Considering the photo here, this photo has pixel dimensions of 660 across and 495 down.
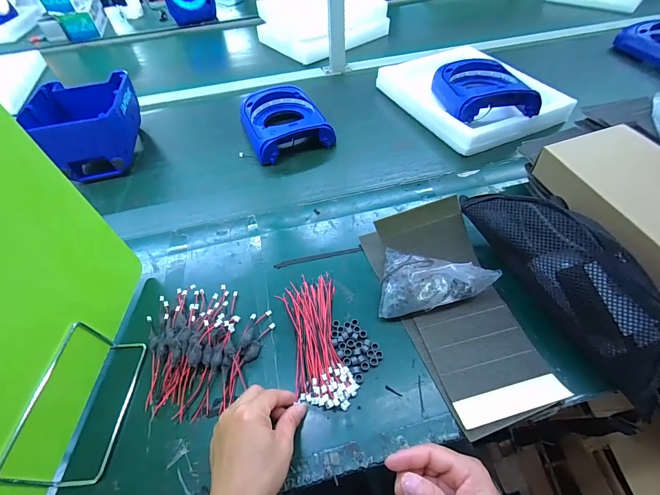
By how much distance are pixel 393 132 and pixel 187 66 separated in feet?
3.17

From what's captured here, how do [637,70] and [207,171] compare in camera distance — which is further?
[637,70]

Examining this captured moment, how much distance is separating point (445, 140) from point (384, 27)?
550 millimetres

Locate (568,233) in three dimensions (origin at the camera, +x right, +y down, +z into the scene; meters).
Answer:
(0.271, -0.016, 0.352)

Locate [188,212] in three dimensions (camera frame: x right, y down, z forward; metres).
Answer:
(-0.261, -0.064, 0.570)

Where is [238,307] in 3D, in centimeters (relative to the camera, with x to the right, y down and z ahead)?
(-12.9, 8.5, 43.5)

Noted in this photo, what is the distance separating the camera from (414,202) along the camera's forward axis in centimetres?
54.4

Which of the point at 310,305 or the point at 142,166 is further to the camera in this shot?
the point at 142,166

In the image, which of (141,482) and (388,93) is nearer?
(141,482)

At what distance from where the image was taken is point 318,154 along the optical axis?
25.67 inches

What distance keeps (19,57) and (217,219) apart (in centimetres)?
91.6

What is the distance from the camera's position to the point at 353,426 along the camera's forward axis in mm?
336

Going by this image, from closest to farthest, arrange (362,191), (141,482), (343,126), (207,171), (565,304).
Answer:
(141,482), (565,304), (362,191), (207,171), (343,126)

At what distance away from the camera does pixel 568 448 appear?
0.66 m

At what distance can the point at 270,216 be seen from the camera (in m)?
0.55

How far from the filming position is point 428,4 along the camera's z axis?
126.5 cm

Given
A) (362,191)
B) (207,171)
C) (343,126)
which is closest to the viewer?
(362,191)

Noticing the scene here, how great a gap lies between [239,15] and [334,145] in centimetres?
90.6

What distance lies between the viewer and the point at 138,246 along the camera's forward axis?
50.8 centimetres

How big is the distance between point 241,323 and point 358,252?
20.0 cm

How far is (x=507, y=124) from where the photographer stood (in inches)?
23.58

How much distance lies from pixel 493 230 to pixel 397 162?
0.893 feet

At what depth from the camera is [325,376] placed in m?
0.36
